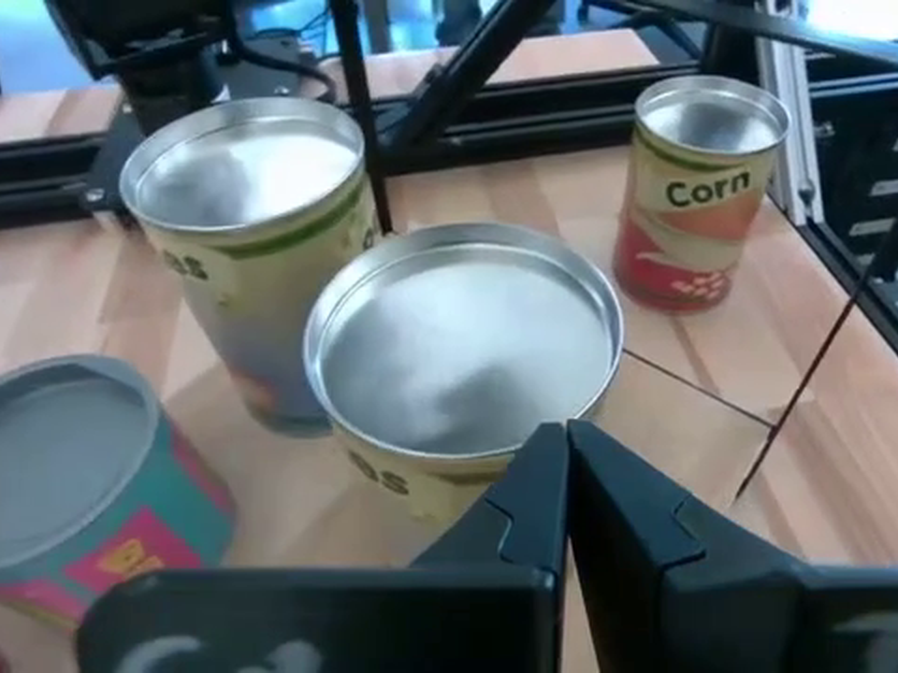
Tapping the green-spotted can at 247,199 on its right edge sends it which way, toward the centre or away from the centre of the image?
away from the centre
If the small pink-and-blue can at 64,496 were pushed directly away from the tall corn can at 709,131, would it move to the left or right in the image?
left
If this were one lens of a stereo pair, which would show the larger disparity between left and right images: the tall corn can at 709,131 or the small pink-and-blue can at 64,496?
the small pink-and-blue can
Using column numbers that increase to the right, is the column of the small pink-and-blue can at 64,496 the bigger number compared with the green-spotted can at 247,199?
no
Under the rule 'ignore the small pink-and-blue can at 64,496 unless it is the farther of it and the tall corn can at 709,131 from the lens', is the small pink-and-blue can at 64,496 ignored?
yes
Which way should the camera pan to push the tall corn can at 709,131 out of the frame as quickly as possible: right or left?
left
